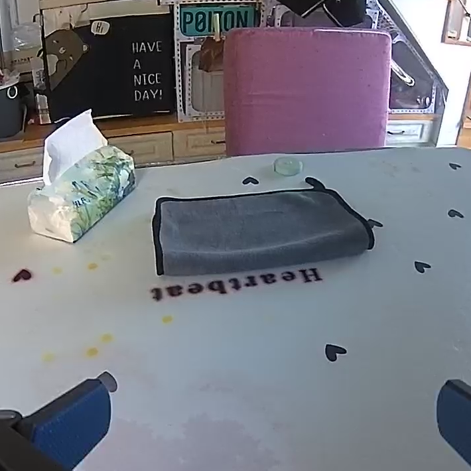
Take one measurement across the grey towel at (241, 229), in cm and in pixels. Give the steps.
Actual span ~ 29.9 cm
Edges: (153, 241), (360, 214)
Apparent span = sqrt((360 - 153)**2 + (241 - 214)**2) = 209 px
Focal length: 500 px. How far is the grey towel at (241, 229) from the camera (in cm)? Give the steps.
Depth = focal length * actual span / apparent span = 500 * 29.9 / 209 = 71.5 cm
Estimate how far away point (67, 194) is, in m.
0.656
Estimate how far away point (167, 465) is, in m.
0.427
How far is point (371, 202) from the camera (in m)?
0.812
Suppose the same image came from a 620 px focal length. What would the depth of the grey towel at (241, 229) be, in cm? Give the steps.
Depth = focal length * actual span / apparent span = 620 * 29.9 / 209 = 88.7 cm
